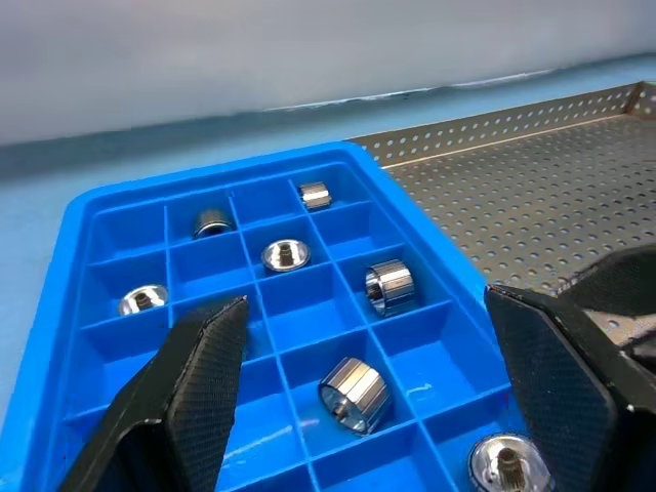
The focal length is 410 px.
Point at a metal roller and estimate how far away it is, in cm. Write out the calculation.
Pixel: (354, 392)
Endpoints: (332, 370), (380, 420)
Size in the image = √((380 − 332)² + (420 − 370)²) = 69 px
Real size ≈ 3.4 cm
Depth = focal length × real size / size in the image = 410 × 3.4 / 69 = 20.2 cm
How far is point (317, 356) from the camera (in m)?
0.219
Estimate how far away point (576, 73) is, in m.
0.631
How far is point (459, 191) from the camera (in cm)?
39.8
